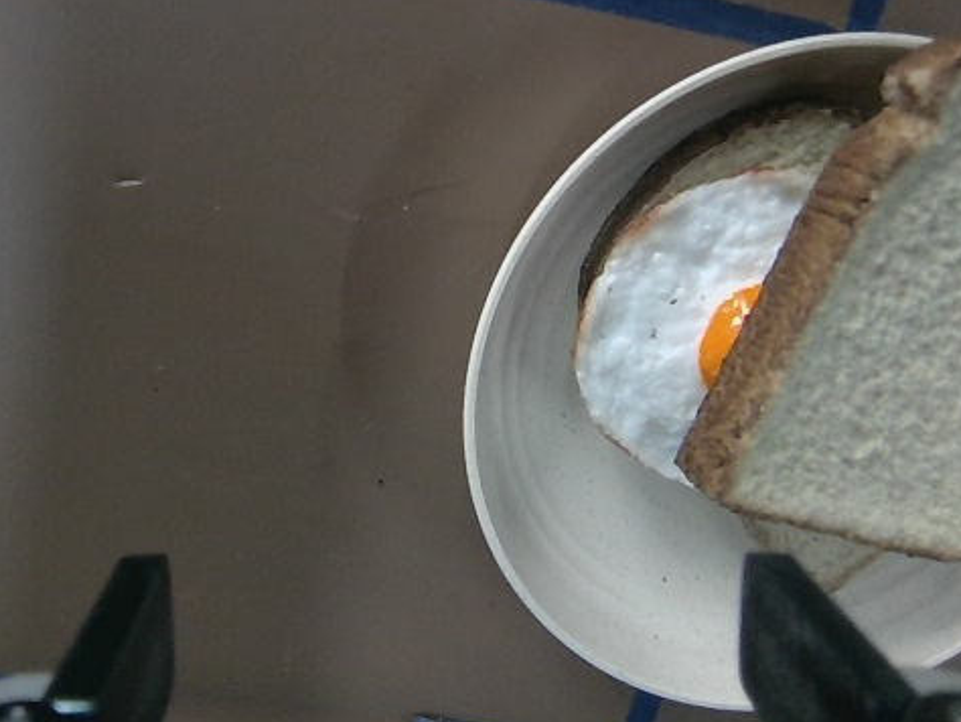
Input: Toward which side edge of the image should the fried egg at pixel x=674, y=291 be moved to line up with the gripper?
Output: left
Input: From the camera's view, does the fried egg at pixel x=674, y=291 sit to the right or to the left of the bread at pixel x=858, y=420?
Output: left
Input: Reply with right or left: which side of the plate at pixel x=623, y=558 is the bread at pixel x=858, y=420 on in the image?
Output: right
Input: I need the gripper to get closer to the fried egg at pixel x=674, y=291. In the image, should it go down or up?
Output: up
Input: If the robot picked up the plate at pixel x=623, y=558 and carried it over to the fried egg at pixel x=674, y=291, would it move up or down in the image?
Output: up
